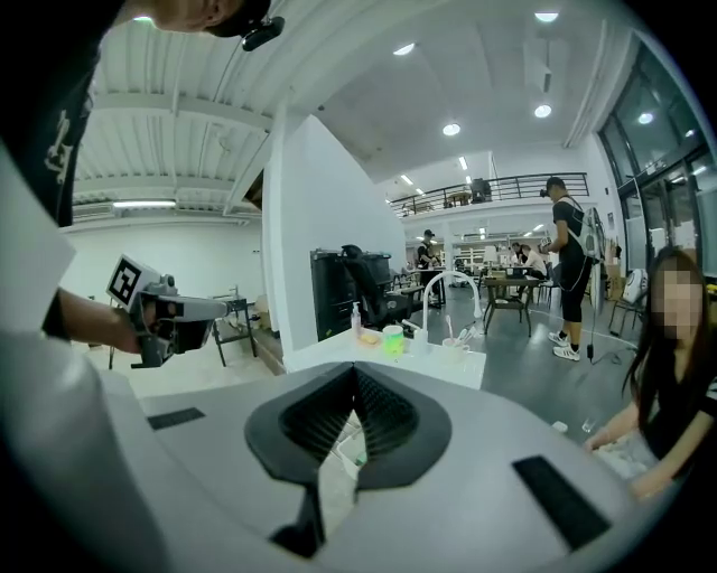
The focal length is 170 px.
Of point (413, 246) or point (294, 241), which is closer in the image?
point (294, 241)

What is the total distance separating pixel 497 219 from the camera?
4564 mm

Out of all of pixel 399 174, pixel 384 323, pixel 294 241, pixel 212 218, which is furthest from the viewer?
pixel 399 174

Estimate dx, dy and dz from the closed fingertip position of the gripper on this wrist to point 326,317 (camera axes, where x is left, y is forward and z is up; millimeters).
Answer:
(315, 1582, -302)

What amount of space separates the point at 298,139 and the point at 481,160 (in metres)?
8.025

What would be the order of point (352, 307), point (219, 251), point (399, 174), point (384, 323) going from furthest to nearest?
point (399, 174) > point (219, 251) > point (352, 307) > point (384, 323)

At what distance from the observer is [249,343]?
254.9 cm

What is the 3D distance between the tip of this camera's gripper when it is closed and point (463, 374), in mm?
603

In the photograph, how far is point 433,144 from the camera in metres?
5.049

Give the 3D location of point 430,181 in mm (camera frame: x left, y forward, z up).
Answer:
(-3348, 6797, 4654)

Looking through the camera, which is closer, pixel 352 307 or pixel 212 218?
pixel 352 307

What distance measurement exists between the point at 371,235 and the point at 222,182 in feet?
9.745

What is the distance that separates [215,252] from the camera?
3473mm

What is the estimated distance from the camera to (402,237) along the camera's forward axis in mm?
4668

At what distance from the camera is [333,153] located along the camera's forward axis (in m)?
2.588

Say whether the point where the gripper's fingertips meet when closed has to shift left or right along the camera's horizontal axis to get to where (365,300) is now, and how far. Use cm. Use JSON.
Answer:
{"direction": "right", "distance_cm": 8.0}

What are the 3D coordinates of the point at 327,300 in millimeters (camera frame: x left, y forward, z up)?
(312, 1709, -184)

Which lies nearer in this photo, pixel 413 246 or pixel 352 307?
pixel 352 307

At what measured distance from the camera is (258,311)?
2345mm

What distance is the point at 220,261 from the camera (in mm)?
3567

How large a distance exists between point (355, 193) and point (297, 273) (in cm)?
242.9

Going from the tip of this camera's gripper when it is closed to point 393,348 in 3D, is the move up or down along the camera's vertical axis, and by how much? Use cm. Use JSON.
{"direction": "down", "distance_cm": 23.7}

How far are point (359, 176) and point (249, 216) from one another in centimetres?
278.4

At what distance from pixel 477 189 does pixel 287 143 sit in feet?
21.014

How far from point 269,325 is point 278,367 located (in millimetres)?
908

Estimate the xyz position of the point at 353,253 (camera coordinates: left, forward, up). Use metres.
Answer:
(0.042, 1.500, 0.261)

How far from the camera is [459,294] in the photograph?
13.455 feet
